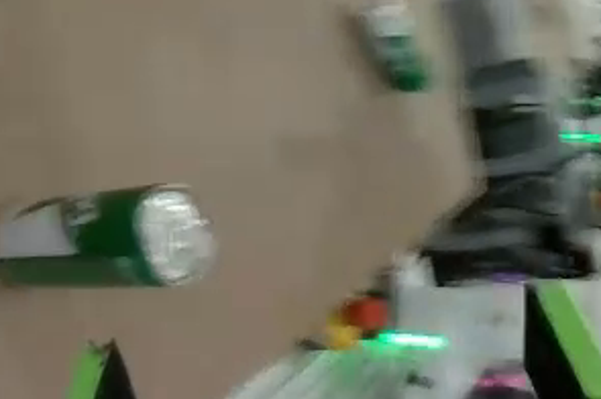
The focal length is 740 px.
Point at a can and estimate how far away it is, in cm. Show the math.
Location: (123, 237)
Endpoints: (102, 192), (102, 286)
Size in pixels = 286 - 192 = 94 px
True size ≈ 4.9 cm
Distance from the camera = focal length × true size / size in pixels = 740 × 4.9 / 94 = 38.6 cm
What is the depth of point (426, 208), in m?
1.115
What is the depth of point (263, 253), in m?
0.703
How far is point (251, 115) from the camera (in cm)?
73.2
